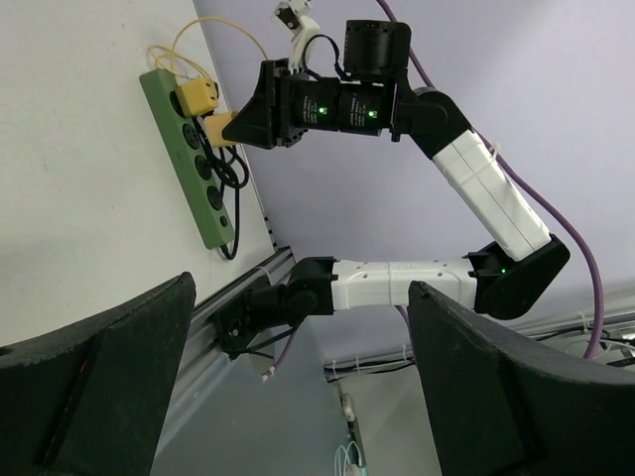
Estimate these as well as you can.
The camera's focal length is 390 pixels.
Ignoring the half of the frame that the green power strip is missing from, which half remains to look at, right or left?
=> left
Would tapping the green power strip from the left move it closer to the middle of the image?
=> yes
